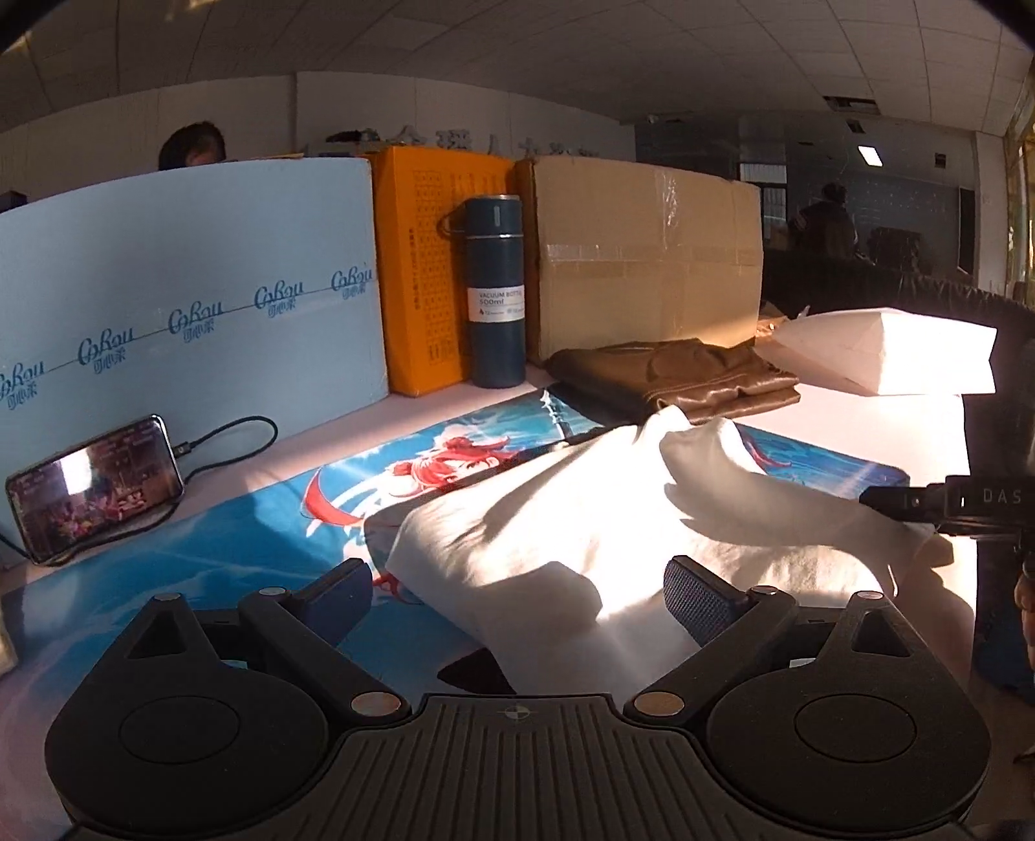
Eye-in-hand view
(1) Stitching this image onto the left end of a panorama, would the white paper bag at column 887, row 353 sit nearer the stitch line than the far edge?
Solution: yes
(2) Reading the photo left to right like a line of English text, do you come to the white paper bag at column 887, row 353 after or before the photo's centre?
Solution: after
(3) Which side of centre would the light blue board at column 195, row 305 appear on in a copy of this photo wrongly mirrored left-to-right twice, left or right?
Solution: left
